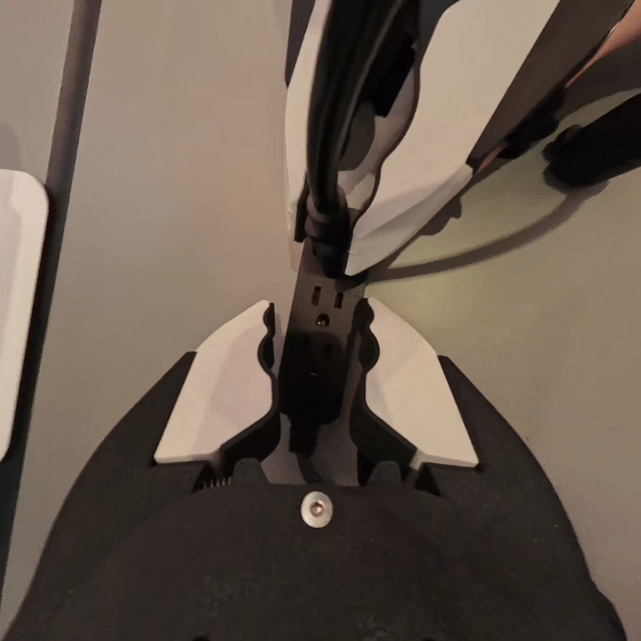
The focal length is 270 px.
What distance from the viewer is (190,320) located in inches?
7.26

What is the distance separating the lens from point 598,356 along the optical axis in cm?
14.9

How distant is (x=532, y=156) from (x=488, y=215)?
0.04 m

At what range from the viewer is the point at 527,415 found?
15.4cm

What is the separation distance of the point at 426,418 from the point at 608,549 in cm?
18.0

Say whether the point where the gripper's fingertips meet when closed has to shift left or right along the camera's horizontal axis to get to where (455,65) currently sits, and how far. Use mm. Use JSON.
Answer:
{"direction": "right", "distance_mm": 39}

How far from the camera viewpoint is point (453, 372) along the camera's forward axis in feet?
0.28

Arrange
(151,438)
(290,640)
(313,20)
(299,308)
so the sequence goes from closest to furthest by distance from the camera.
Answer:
(290,640) < (151,438) < (313,20) < (299,308)

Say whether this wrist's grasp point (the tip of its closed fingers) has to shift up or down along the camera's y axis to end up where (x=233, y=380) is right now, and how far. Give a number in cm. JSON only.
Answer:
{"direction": "down", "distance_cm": 2.6}

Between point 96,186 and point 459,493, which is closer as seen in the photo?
point 459,493

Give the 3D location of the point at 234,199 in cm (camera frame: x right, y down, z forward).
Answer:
(-5.8, -8.1, 18.1)

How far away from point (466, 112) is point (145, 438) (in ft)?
0.40

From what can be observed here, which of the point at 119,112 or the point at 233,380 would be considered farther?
the point at 119,112

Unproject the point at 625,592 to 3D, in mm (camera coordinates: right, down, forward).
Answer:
(165, 148, 146)

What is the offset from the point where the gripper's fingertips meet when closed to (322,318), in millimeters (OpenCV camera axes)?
(2, 7, 6)

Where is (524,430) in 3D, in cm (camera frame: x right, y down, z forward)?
(11.7, 6.3, 15.4)

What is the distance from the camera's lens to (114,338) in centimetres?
19.2

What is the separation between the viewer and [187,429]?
0.219ft

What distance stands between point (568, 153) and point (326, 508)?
19.9cm

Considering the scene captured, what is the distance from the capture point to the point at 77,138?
19.8 centimetres

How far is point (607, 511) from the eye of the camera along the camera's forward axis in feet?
0.48

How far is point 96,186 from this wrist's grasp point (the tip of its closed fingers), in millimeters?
192

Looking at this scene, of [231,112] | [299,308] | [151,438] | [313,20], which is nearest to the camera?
[151,438]

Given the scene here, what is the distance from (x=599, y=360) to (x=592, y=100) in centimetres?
14.5

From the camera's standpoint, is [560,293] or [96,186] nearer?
[560,293]

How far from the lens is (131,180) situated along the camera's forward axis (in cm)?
19.2

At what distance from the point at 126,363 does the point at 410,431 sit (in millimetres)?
202
